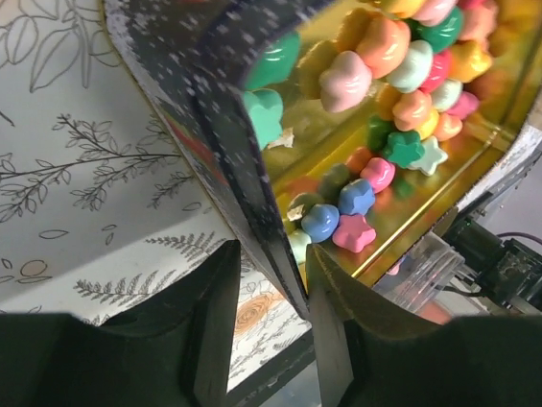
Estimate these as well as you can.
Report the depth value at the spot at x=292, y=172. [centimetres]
About 18.2 centimetres from the camera.
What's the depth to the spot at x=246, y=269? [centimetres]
I'd estimate 21.5 centimetres.
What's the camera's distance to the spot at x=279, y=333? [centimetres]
Estimated at 32.4 centimetres.
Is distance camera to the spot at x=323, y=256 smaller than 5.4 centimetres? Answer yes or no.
No.
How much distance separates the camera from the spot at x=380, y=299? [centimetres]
Somewhere near 8.9 centimetres.
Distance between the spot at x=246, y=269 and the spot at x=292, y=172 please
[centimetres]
It's about 6.7 centimetres.
